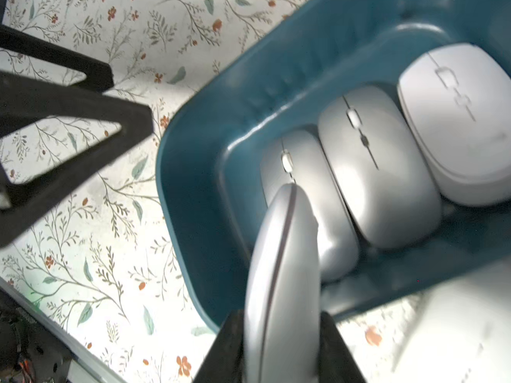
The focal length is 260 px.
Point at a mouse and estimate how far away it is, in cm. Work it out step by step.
Pixel: (371, 149)
Endpoints: (344, 94), (413, 242)
Size in the image = sqrt((413 - 344)^2 + (242 - 94)^2) = 163 px
True size: about 10.7 cm
Distance = focal length * true size / size in the image = 260 * 10.7 / 163 = 17.1 cm
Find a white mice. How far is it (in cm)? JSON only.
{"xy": [468, 366], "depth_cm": 14.6}
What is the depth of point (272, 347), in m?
0.070
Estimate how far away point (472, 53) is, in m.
0.162
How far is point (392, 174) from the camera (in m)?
0.169
